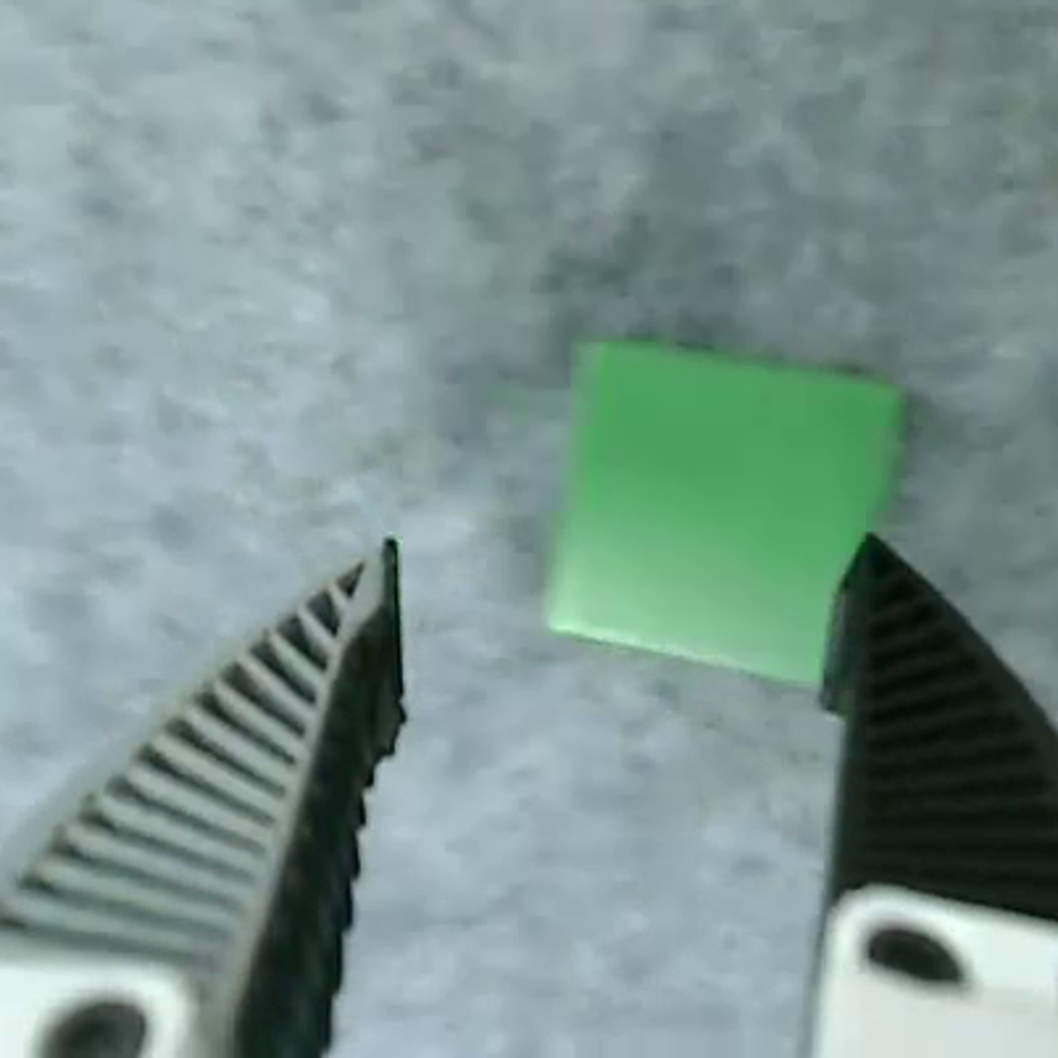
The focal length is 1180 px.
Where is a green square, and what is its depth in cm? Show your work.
Position in the image: (725, 490)
Edge pixels: (699, 658), (746, 364)
Apparent size = √((746 − 699)² + (658 − 364)²) = 298 px
Physical size ≈ 3.4 cm
Depth = focal length × physical size ÷ apparent size = 1180 × 3.4 ÷ 298 = 13.5 cm
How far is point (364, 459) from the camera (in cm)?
14.8
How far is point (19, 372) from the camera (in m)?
0.152
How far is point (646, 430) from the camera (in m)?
0.134
